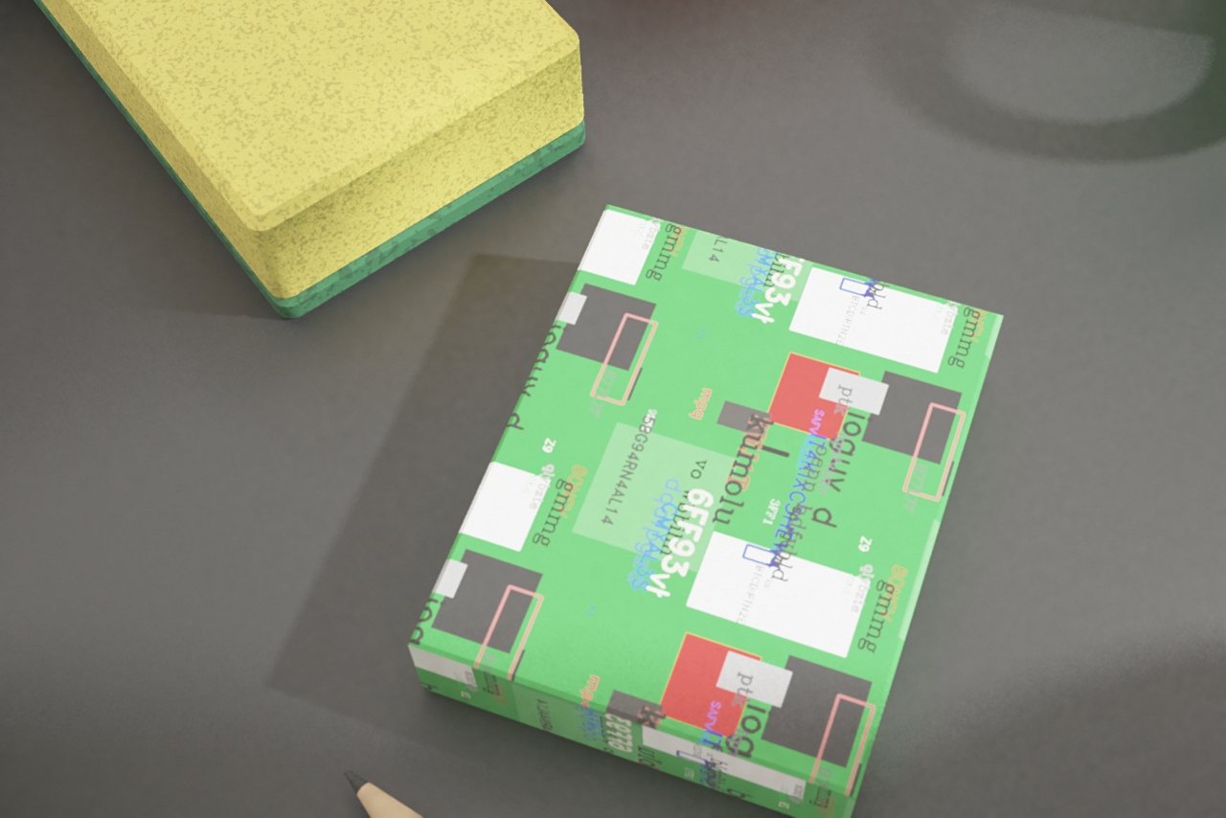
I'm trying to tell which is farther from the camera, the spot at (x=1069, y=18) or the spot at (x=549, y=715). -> spot at (x=1069, y=18)
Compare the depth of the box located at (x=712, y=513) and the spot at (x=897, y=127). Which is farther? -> spot at (x=897, y=127)
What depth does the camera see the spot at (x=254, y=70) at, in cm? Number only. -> 32.5
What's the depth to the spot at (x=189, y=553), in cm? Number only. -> 31.1
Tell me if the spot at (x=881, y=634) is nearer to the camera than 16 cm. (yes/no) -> no
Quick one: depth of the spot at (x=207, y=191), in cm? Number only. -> 32.4
